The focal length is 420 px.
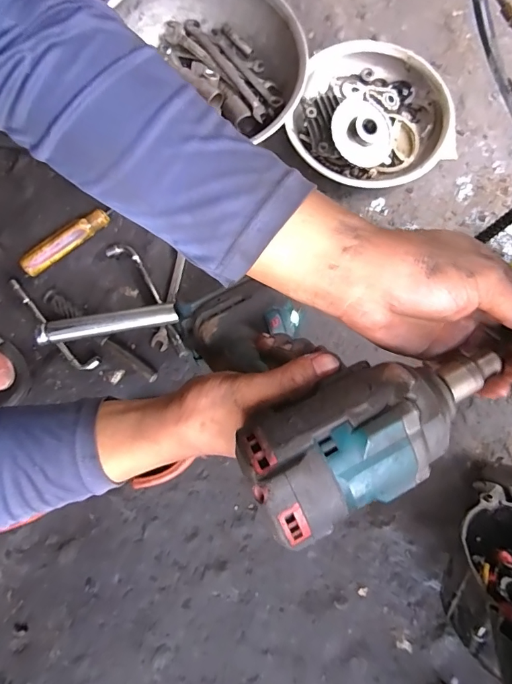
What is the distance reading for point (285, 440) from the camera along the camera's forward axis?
0.701 feet

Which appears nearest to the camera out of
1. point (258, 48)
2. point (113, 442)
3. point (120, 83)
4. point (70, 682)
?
point (120, 83)

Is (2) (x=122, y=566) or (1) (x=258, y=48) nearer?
(2) (x=122, y=566)

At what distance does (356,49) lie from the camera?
0.527 meters

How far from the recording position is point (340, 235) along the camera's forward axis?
0.727 feet

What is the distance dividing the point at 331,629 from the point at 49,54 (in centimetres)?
54.6

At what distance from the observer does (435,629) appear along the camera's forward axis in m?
0.463

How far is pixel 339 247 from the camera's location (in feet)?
0.727

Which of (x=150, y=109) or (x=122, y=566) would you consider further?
(x=122, y=566)

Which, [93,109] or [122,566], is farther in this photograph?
[122,566]

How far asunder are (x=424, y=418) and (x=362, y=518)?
30.8cm

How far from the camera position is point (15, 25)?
20.3 cm

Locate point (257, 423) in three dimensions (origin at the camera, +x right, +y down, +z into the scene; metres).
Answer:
(0.001, 0.044, 0.235)

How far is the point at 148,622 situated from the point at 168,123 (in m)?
0.482

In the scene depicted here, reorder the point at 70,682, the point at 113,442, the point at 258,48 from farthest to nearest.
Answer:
1. the point at 258,48
2. the point at 70,682
3. the point at 113,442

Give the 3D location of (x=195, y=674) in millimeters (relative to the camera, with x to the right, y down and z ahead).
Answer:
(-61, 336, 462)

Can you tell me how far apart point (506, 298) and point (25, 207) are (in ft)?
1.831

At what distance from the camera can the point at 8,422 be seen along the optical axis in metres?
0.318

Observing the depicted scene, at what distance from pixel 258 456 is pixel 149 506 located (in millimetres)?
317

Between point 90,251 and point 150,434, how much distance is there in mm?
340

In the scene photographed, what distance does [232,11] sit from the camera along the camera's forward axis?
1.727 ft

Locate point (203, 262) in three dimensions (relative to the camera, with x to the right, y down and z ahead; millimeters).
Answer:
(-32, -49, 257)

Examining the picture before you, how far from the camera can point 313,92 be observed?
1.784ft
